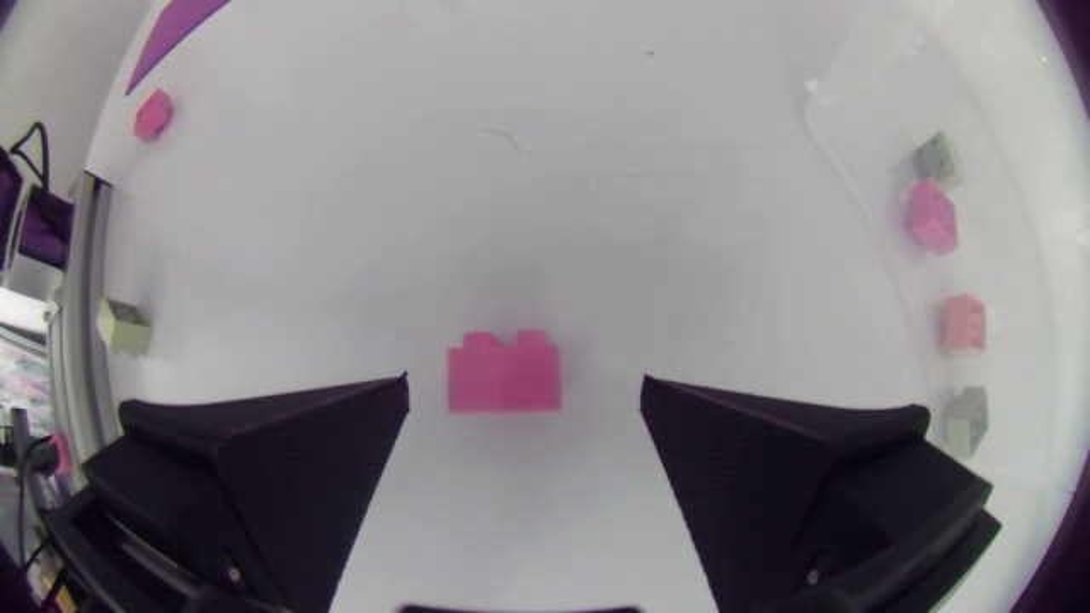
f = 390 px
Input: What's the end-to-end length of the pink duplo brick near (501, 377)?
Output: 3.1 centimeters
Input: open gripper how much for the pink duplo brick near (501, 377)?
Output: 1.9 centimeters
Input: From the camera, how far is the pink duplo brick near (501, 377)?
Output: 10.5 centimeters
